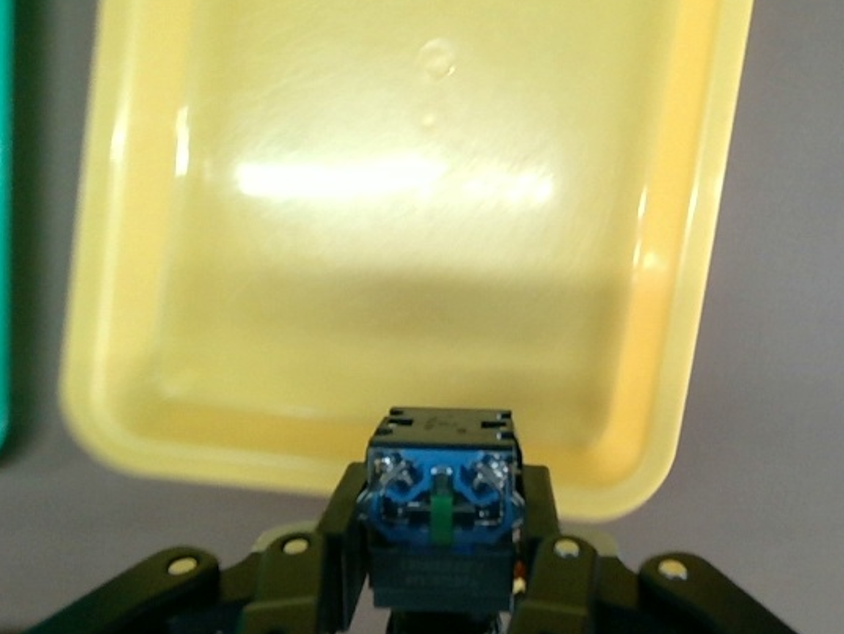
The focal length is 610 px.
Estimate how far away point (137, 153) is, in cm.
25.1
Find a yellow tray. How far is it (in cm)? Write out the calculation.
Pixel: (409, 143)
Opposite edges: (87, 150), (715, 215)
Size in pixels = sqrt((715 - 87)^2 + (215 - 150)^2) = 631 px
True size ≈ 26.5 cm
Depth = focal length * true size / size in pixels = 610 * 26.5 / 631 = 25.6 cm
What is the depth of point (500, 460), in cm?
13.0
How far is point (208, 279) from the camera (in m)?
0.276
